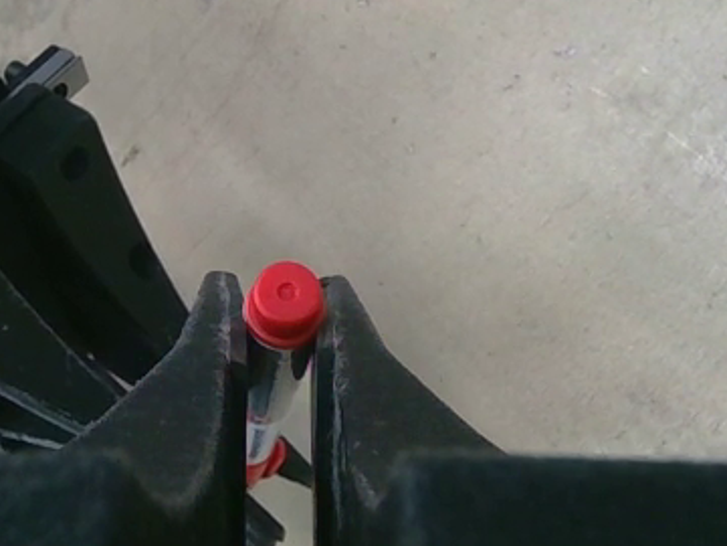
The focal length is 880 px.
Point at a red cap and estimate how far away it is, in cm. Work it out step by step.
Position in the image: (287, 300)
Opposite edges: (284, 261), (284, 348)
Size in the image = 348 - 261 = 87 px
True size: about 1.1 cm
Depth = focal length * true size / size in the image = 880 * 1.1 / 87 = 11.1 cm
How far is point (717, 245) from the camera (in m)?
0.222
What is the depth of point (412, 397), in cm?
9.6
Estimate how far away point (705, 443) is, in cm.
21.7
